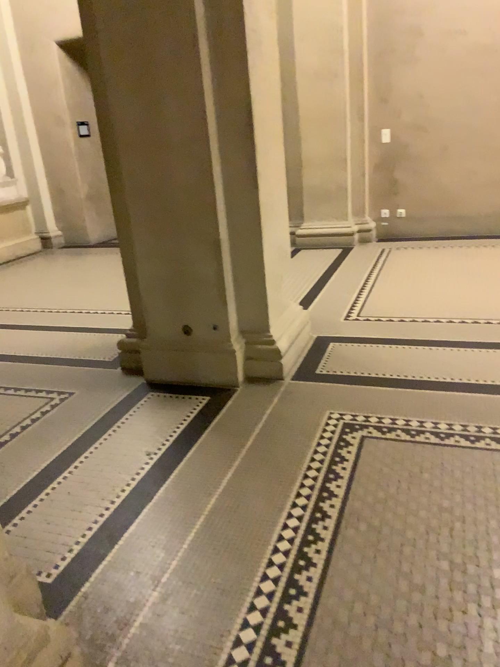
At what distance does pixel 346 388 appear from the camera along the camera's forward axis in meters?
3.00

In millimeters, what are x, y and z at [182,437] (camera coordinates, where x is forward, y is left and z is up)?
(2641, 319, -534)

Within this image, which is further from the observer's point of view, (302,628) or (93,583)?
(93,583)

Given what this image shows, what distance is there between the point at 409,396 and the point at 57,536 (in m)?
1.79

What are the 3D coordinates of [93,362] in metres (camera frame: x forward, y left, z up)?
(3.71, 1.04, -0.24)

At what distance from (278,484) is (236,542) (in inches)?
13.8

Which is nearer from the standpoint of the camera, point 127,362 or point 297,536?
point 297,536

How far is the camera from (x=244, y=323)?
3.17m

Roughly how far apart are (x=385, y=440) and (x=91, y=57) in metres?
2.56

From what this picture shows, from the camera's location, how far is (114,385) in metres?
3.33

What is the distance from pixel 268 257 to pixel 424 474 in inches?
58.1

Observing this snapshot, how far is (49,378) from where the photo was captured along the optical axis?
3.54 metres

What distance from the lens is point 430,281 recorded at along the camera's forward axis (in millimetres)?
4652

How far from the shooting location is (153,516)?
6.97ft

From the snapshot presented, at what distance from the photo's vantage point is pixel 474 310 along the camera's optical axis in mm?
3926

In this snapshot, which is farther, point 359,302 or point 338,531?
point 359,302

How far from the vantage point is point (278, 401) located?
291 cm

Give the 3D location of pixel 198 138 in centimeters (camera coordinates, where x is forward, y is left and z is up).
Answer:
(278, 26, 95)

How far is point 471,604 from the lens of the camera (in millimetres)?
1621

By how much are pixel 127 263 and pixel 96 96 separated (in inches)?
38.0

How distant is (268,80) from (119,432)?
2.03 metres

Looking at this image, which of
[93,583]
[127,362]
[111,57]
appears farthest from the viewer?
[127,362]

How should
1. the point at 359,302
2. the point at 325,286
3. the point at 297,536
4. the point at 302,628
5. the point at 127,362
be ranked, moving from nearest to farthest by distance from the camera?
1. the point at 302,628
2. the point at 297,536
3. the point at 127,362
4. the point at 359,302
5. the point at 325,286
